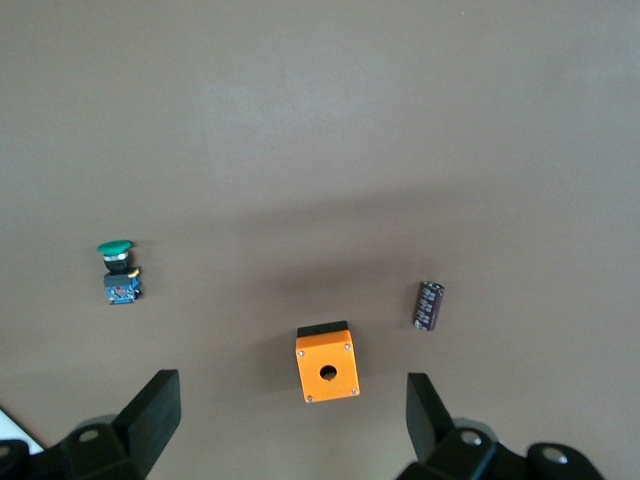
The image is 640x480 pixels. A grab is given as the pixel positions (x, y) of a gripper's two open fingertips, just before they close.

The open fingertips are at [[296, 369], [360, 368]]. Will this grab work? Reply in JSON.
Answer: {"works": true}

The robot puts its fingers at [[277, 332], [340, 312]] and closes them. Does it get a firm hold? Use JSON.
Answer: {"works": false, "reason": "misses"}

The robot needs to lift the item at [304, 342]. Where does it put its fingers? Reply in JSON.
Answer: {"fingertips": [[294, 364], [360, 354]]}

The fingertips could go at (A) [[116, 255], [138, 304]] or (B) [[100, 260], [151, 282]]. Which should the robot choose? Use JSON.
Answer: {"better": "B", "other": "finger_hits_object"}

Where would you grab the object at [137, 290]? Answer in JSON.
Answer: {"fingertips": [[102, 271], [147, 269]]}

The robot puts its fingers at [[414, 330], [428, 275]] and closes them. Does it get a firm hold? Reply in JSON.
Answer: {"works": true}

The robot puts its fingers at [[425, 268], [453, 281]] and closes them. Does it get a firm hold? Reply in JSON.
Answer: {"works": false, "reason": "misses"}

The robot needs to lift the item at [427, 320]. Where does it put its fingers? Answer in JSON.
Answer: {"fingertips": [[409, 301], [442, 306]]}

